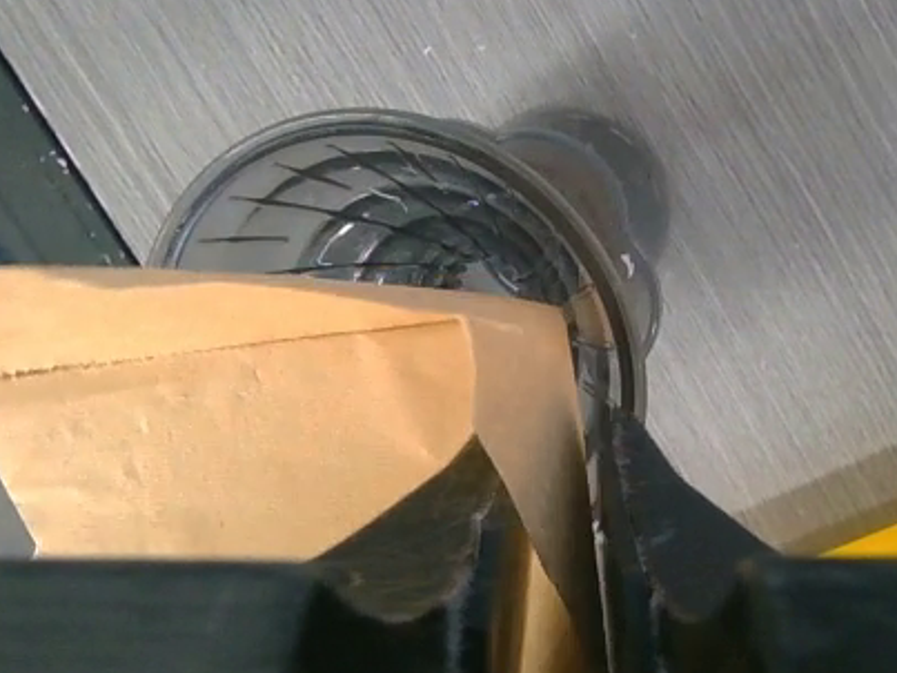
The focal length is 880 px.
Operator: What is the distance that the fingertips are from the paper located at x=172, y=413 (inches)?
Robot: I estimate 2.4 in.
